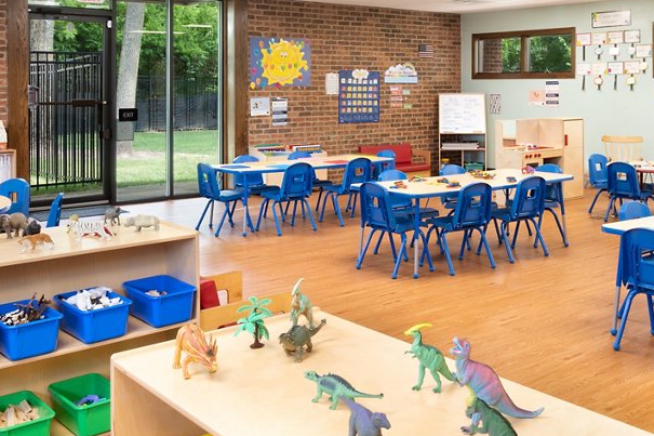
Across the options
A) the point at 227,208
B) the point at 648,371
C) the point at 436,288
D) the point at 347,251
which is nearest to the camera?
the point at 648,371

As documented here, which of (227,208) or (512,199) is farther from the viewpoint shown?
(227,208)

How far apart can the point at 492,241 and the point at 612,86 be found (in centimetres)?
480

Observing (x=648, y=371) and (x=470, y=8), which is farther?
(x=470, y=8)

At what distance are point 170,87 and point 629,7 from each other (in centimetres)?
619

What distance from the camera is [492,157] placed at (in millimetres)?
13573

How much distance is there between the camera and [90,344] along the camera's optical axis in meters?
3.43

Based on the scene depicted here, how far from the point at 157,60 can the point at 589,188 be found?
6.12 metres

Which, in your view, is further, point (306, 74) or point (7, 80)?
point (306, 74)

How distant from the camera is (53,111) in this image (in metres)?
10.2

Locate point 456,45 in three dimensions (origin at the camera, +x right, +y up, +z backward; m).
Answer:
(2.14, 2.80, -13.92)

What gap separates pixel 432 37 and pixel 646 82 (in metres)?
3.59

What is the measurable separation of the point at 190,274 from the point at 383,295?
7.98 ft

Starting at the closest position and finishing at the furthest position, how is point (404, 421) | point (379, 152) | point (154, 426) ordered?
point (404, 421)
point (154, 426)
point (379, 152)

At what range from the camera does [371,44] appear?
12.7 meters

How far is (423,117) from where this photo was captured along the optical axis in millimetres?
13585

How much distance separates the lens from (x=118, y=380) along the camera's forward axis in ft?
6.82

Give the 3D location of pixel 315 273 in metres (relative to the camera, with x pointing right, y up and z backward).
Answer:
(-0.09, -0.45, -6.80)

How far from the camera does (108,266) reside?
3.85 m

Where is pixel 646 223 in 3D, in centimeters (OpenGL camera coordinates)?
(195, -3, -505)

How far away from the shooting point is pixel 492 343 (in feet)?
16.0

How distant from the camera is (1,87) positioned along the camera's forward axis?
950 centimetres

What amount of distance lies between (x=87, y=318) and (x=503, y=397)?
231cm
